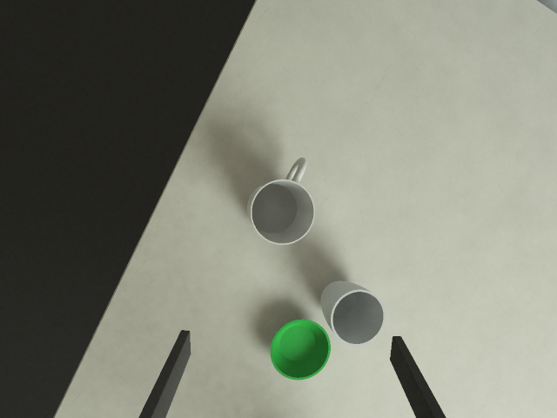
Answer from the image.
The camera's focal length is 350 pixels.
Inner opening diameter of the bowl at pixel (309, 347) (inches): 3.2
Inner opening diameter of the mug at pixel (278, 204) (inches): 3.0
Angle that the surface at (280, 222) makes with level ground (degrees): 0
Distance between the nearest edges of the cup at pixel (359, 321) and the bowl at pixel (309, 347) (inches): 0.4
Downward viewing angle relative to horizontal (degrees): 81
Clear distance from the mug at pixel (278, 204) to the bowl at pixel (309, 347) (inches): 4.8
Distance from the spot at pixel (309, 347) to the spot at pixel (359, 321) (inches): 3.3
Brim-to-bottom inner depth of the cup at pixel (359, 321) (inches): 3.1
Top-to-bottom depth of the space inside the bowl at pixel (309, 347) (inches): 0.9
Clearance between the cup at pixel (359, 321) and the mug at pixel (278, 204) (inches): 3.8
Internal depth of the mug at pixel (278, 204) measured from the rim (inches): 3.6
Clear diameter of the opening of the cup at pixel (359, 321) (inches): 2.7
